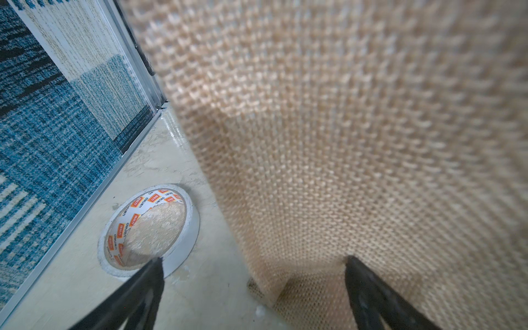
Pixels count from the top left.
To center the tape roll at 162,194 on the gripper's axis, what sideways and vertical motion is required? 109 mm left, 44 mm down
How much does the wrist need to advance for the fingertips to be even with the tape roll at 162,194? 115 mm
